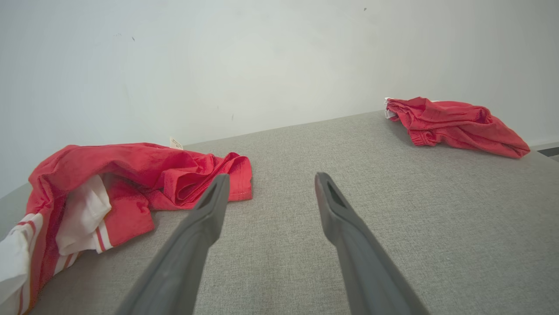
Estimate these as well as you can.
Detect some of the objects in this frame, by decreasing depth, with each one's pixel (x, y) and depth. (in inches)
red cloth garment: [457, 124], 10.7 in
red cloth garment: [137, 178], 10.4 in

